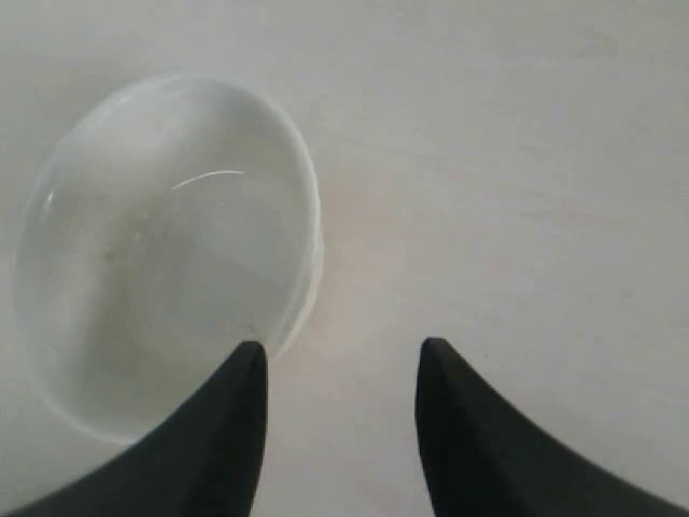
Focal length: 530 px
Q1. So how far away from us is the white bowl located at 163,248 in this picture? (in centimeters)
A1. 23.5 centimeters

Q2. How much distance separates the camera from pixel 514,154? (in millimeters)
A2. 185 millimeters

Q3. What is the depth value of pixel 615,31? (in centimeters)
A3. 18.2 centimeters

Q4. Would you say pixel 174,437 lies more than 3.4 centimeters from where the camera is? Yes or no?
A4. Yes

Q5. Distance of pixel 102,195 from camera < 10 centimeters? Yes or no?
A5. No

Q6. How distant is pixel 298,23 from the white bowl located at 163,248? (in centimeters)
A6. 11.7 centimeters

